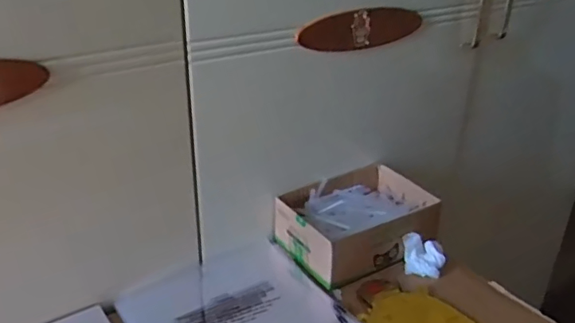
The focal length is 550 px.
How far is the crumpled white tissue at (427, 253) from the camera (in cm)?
70.1
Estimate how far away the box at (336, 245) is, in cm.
73.1
